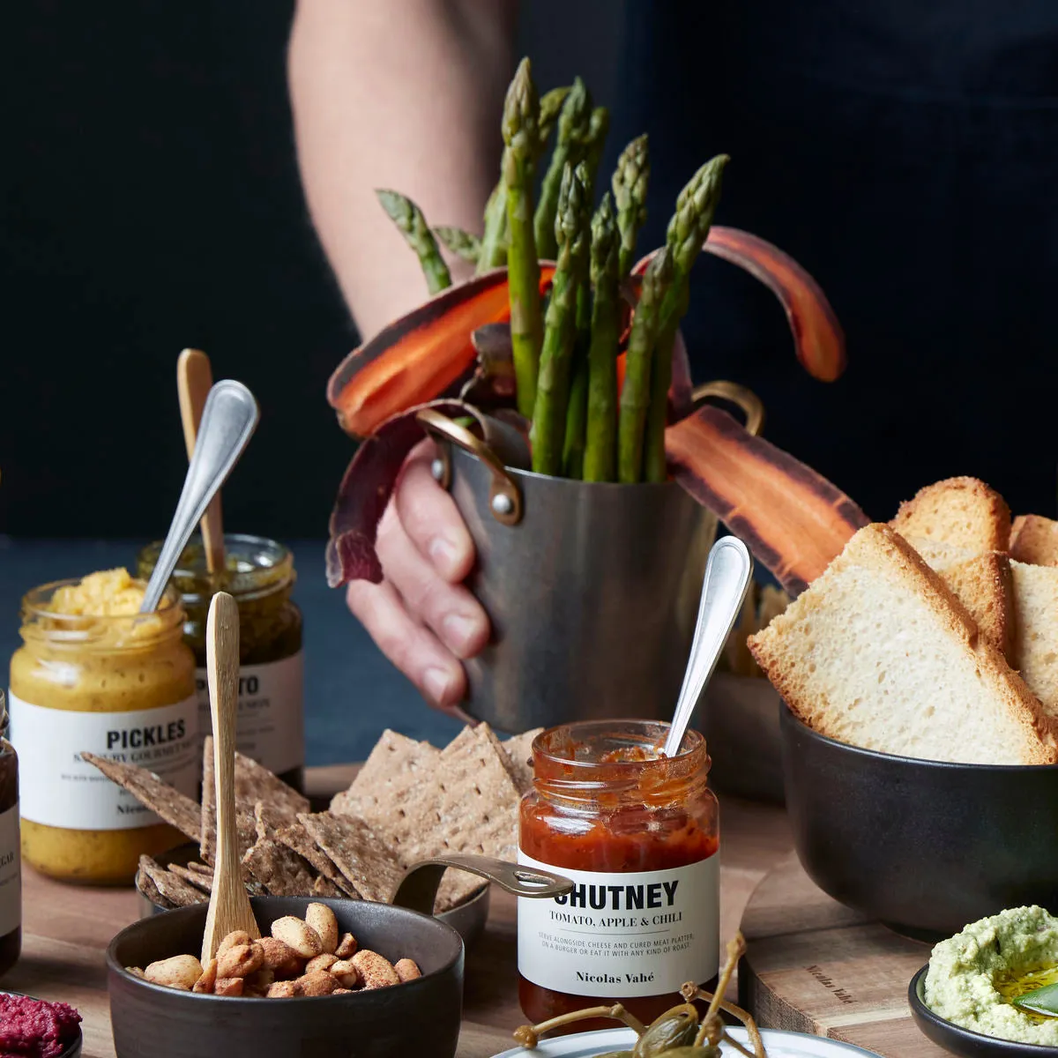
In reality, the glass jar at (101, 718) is 0.066 meters wide.
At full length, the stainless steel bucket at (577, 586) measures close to 0.126 meters.
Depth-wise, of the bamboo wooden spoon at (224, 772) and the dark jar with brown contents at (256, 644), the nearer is the bamboo wooden spoon.
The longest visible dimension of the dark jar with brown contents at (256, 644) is 0.101 meters.
